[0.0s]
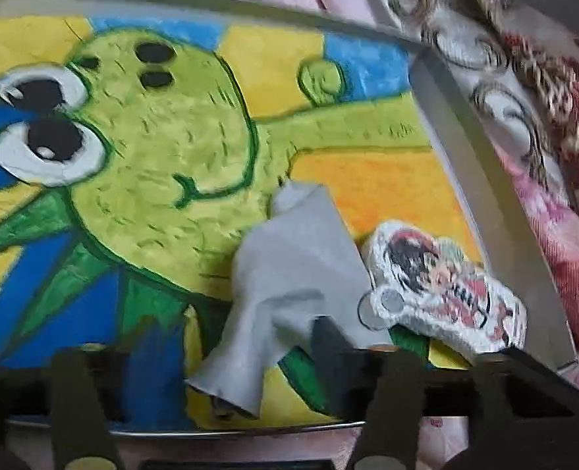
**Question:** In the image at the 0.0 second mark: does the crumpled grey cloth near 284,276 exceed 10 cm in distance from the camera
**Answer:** yes

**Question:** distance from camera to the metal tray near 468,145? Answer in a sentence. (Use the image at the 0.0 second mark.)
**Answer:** The estimated depth of the metal tray near 468,145 from the camera is 29.6 cm.

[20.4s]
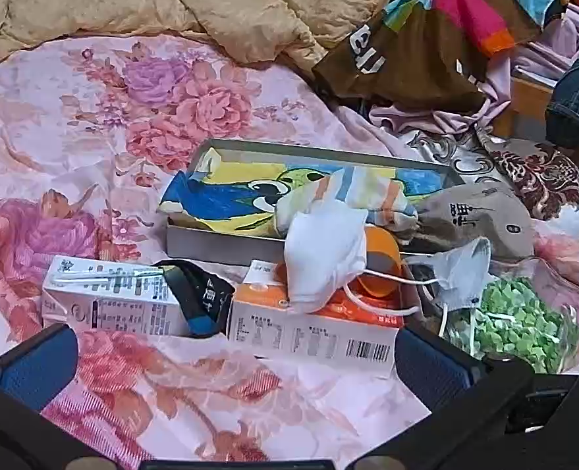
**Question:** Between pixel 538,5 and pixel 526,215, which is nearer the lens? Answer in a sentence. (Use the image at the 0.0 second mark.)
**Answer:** Of pixel 526,215 and pixel 538,5, nearest the camera position is pixel 526,215.

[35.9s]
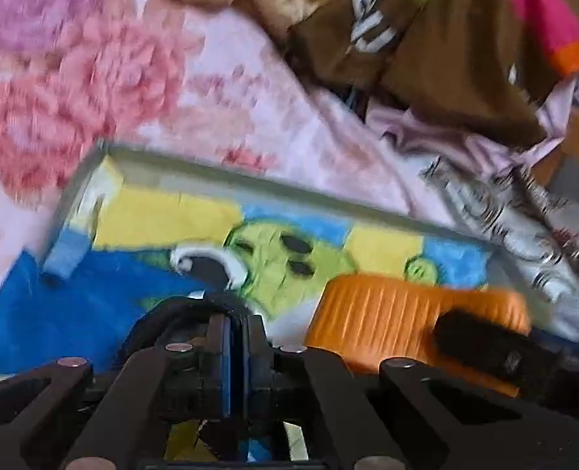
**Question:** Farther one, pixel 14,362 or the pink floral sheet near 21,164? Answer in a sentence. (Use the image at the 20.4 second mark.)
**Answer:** For pixel 14,362 versus the pink floral sheet near 21,164, the deeper object is the pink floral sheet near 21,164.

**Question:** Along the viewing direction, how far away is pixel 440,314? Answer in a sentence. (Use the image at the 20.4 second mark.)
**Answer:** Pixel 440,314 is at a depth of 33.4 cm.

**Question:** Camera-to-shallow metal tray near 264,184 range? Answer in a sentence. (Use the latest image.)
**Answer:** The shallow metal tray near 264,184 lies at roughly 36.2 cm from the camera.

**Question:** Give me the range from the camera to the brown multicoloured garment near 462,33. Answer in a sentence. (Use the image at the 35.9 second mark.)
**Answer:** The brown multicoloured garment near 462,33 lies at roughly 49.7 cm from the camera.

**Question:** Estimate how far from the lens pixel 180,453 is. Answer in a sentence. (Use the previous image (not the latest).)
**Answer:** The distance between the camera and pixel 180,453 comes out to 22.5 cm.

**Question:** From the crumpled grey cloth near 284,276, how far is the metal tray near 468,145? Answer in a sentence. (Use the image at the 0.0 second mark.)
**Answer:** distance from the crumpled grey cloth near 284,276 to the metal tray near 468,145 is roughly 17.8 cm

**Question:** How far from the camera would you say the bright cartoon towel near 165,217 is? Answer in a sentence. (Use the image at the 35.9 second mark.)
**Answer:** The bright cartoon towel near 165,217 is at a depth of 32.5 cm.

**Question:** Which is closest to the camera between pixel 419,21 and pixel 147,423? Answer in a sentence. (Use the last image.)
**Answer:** Of pixel 419,21 and pixel 147,423, the camera is closer to pixel 147,423.

